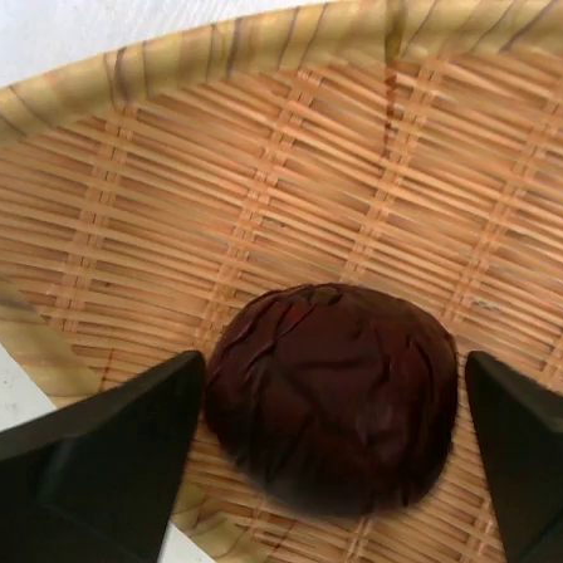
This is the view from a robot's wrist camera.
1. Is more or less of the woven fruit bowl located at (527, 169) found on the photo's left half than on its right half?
less
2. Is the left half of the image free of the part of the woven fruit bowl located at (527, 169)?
yes
